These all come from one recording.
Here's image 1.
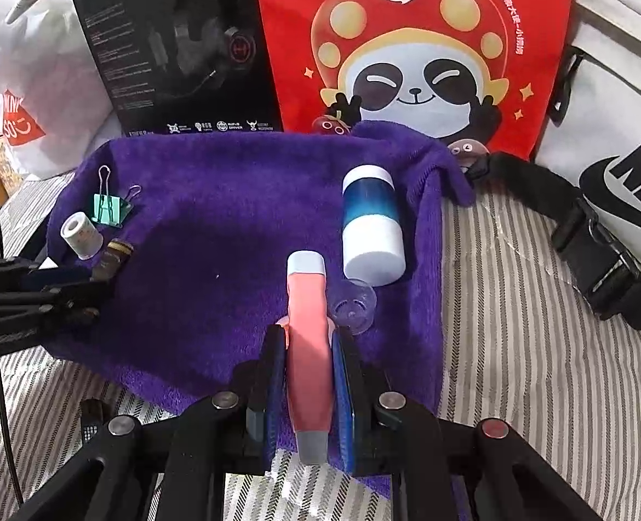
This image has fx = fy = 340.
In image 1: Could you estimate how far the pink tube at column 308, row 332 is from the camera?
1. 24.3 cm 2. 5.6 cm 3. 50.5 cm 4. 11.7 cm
4
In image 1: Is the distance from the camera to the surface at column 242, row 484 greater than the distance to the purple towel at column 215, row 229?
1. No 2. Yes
1
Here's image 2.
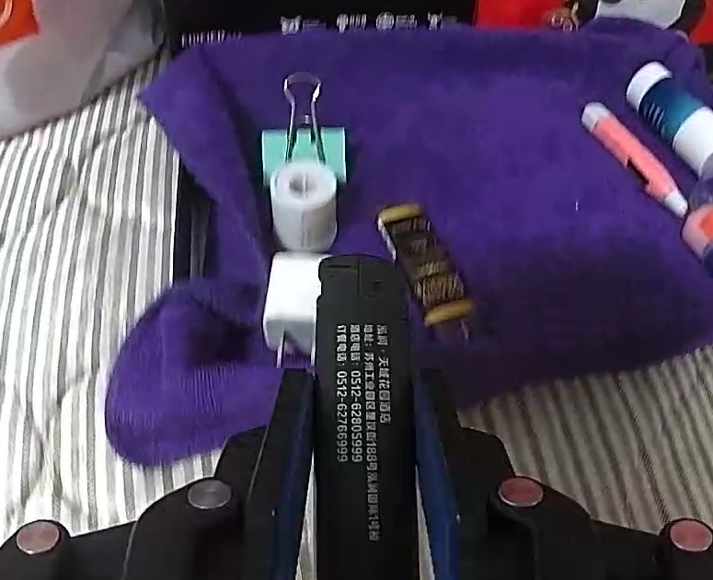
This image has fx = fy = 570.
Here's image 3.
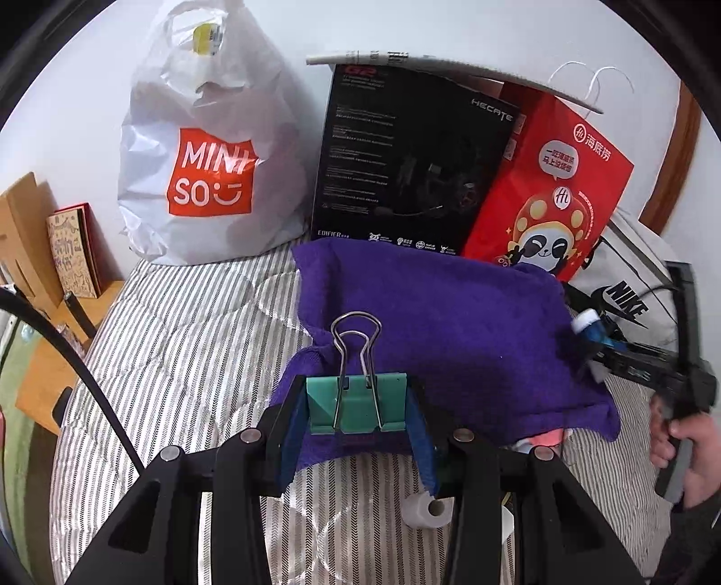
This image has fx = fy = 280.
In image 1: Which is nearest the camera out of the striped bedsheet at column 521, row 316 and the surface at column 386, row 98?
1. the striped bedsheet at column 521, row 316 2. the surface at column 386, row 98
1
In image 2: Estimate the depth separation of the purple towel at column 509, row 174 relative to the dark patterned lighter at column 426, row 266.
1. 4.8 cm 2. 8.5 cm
1
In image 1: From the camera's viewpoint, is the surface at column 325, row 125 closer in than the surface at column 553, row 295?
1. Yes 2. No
2
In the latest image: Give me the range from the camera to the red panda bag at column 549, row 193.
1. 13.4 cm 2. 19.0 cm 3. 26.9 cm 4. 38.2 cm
3
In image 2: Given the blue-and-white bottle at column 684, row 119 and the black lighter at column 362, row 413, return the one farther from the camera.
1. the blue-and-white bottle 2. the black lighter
1
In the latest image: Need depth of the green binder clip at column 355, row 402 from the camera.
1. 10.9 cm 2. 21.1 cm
1
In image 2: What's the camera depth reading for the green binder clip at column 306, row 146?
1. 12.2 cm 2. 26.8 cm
2
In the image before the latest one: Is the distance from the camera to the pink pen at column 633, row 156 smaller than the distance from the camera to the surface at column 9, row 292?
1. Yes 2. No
2
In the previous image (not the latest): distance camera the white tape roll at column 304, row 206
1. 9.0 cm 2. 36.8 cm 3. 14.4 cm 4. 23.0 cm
4
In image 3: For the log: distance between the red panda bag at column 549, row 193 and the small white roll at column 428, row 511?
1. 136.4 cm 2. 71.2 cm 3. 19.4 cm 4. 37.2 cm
4
